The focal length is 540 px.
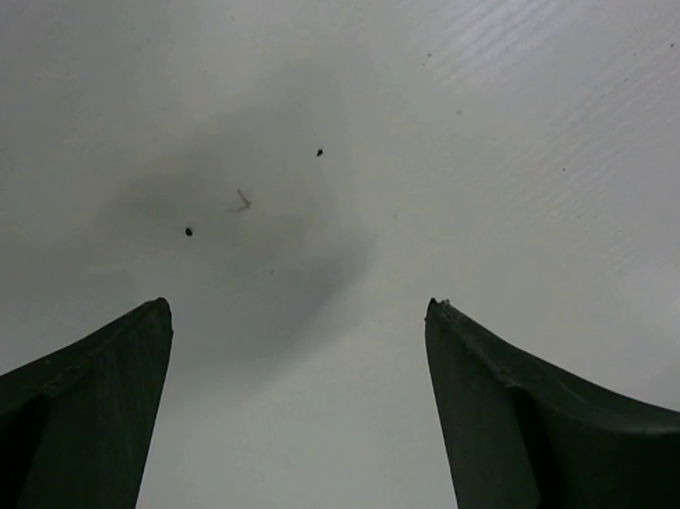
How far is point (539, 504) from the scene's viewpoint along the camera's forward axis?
2.99 inches

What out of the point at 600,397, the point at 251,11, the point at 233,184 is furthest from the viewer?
the point at 233,184

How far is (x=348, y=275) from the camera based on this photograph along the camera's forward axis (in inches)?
7.49

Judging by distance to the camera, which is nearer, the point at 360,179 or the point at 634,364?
the point at 360,179

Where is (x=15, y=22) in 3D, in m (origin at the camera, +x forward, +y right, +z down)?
(0.122, -0.075, -0.054)

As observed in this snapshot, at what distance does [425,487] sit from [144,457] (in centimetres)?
19.6

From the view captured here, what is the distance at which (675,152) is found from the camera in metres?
0.195

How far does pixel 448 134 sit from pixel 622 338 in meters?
0.147

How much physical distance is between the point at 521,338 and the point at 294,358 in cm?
9.8

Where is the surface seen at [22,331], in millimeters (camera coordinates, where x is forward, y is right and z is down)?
(171, -102, 25)

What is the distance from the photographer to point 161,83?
138 millimetres

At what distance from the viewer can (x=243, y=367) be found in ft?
0.668

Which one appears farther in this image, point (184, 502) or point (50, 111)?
point (184, 502)

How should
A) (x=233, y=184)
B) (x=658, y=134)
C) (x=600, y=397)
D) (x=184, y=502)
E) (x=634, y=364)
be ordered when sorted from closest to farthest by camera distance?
(x=600, y=397), (x=233, y=184), (x=658, y=134), (x=184, y=502), (x=634, y=364)

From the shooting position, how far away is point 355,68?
0.487ft

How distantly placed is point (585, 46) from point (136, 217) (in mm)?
142

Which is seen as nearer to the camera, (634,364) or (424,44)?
(424,44)

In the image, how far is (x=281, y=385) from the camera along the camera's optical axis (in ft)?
0.703

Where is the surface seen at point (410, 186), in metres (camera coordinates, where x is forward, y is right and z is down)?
(0.175, 0.023, -0.022)

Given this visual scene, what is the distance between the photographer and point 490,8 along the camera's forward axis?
0.148 meters

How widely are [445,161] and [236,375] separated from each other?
0.110 metres

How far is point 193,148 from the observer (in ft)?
0.492

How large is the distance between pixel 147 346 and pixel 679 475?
0.362 feet
